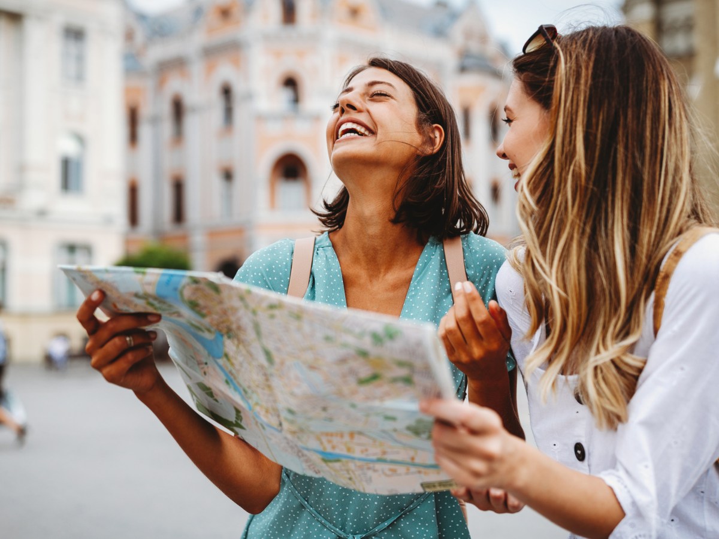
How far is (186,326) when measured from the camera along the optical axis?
1532 millimetres

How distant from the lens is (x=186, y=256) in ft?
77.7

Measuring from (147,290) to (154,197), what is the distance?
98.4 ft

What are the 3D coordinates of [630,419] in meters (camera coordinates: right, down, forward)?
(0.50, 0.28, 1.31)

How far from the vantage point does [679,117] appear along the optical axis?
58.4 inches

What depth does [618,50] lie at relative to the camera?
151 centimetres

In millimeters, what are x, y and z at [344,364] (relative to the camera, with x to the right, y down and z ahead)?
(-25, 160, 1187)

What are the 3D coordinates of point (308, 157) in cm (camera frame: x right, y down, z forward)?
(-189, -418, 2634)

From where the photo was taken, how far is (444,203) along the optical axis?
2275 mm

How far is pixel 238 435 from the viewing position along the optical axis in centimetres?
180

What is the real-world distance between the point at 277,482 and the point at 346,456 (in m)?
0.62

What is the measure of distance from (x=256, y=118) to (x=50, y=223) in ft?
26.8

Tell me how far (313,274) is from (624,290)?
99 cm

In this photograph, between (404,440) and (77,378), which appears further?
(77,378)

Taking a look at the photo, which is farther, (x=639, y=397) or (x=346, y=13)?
(x=346, y=13)

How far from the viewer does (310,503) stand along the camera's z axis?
1907 mm

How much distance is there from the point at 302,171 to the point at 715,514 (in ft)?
85.8

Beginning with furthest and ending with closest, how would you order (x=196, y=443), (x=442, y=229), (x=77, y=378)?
(x=77, y=378), (x=442, y=229), (x=196, y=443)

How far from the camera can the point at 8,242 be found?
22547mm

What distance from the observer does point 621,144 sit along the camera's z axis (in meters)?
1.46

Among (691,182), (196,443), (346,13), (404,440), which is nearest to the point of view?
(404,440)

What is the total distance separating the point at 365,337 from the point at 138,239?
30.4m

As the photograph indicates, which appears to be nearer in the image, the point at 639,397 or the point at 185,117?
the point at 639,397
